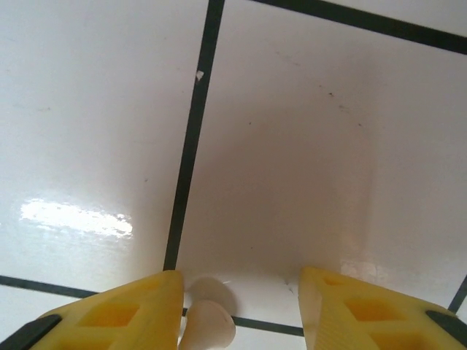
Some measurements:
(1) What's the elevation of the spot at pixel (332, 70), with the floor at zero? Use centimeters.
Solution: Its height is 0.0cm.
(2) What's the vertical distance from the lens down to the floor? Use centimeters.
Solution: The camera is at 8.1cm.
